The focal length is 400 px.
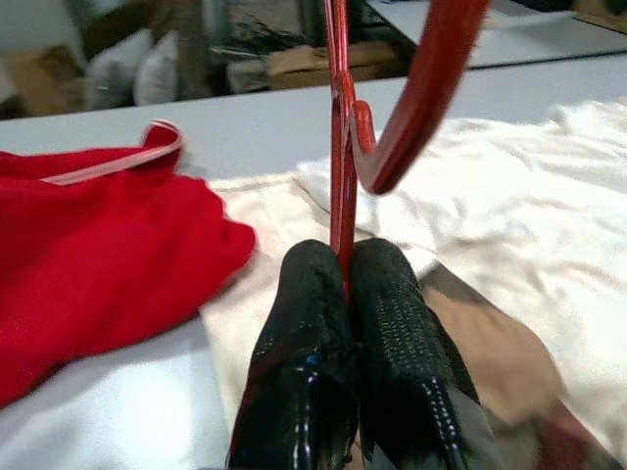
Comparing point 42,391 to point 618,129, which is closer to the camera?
point 42,391

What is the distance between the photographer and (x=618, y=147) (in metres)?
0.351

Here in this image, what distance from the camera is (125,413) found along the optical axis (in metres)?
0.218

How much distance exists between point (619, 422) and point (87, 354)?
27.6cm

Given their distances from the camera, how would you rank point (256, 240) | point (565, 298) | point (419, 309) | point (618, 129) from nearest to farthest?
point (419, 309), point (565, 298), point (256, 240), point (618, 129)

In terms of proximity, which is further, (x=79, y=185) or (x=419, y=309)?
(x=79, y=185)

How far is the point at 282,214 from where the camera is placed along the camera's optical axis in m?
0.347

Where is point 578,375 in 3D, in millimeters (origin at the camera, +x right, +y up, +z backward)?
(117, -63, -170)

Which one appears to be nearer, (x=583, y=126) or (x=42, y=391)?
(x=42, y=391)

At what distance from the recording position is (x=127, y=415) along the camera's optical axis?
0.217m

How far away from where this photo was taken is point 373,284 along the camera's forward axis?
0.242ft

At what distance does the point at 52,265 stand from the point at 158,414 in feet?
0.467

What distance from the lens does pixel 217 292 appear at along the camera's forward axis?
0.867ft

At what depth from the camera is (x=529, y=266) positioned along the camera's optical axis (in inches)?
9.27

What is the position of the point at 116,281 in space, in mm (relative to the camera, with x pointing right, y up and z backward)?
(-123, -33, -253)

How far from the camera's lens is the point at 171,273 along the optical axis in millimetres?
253

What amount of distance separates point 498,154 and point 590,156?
77 mm

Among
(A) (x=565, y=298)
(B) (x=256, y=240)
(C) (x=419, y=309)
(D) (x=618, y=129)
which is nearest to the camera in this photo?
(C) (x=419, y=309)

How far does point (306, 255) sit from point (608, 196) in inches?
12.83

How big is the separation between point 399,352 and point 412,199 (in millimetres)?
271

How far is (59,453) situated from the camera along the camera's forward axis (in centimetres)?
20.5

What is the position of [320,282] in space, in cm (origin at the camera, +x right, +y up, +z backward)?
(0.2, -0.9, -7.0)

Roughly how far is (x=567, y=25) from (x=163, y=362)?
1020 millimetres
